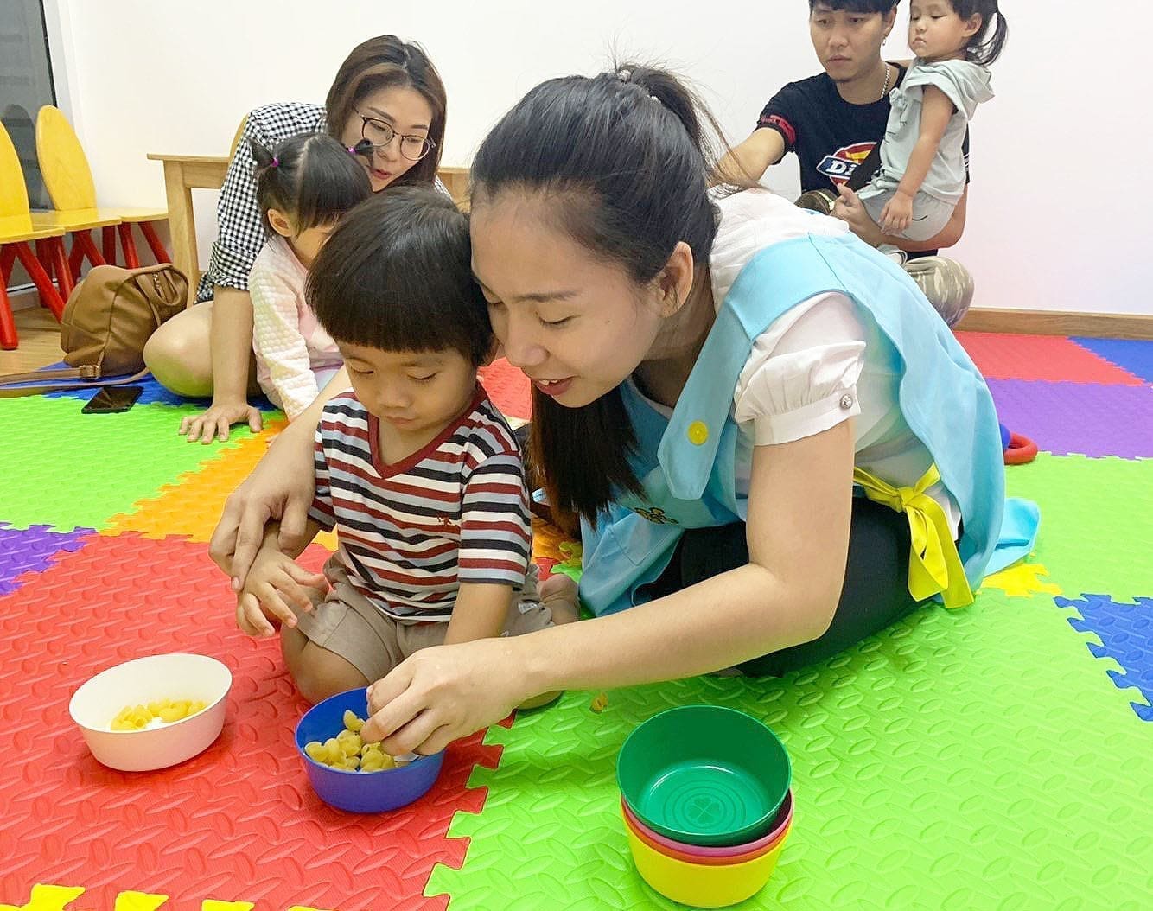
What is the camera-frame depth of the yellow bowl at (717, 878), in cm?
69.3
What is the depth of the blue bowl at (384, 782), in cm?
79.5
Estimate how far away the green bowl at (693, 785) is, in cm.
81.2
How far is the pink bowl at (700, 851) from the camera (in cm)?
67.6
